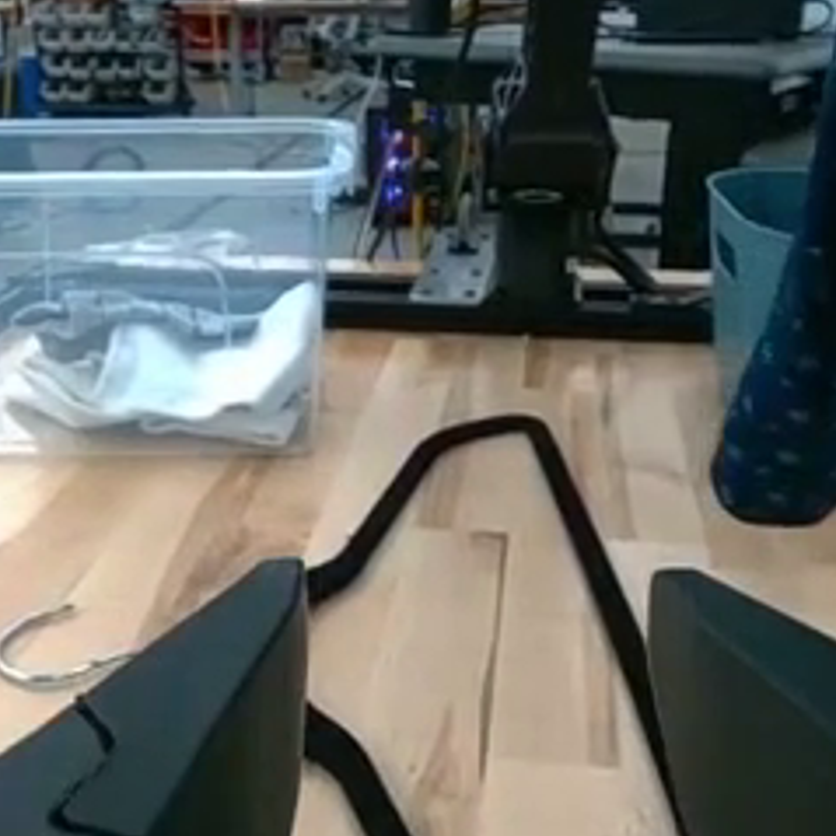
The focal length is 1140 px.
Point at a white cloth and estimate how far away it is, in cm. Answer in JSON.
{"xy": [208, 390], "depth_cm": 64.0}
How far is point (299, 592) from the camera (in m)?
0.101
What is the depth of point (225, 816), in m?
0.075
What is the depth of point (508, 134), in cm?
70.8
